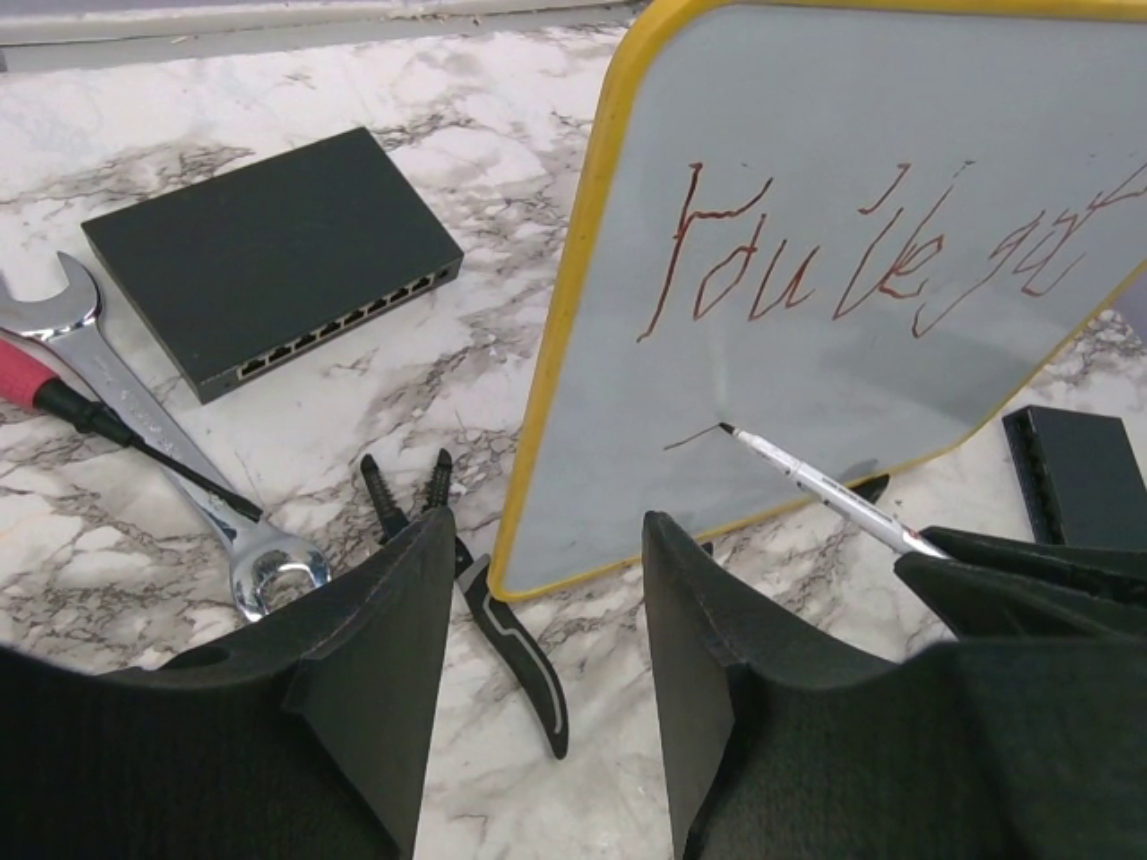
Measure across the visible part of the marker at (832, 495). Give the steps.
Real size ≈ 9.4 cm
Endpoints: (721, 423), (927, 556)
Size in the image = sqrt((927 - 721)^2 + (556 - 423)^2) = 245 px
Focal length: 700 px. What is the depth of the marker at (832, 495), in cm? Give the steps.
Depth = focal length * real size / size in the image = 700 * 9.4 / 245 = 26.9 cm
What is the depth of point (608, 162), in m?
0.155
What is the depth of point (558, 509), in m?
0.284
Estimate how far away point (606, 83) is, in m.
0.147
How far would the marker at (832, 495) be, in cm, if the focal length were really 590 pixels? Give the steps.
Depth = focal length * real size / size in the image = 590 * 9.4 / 245 = 22.6 cm
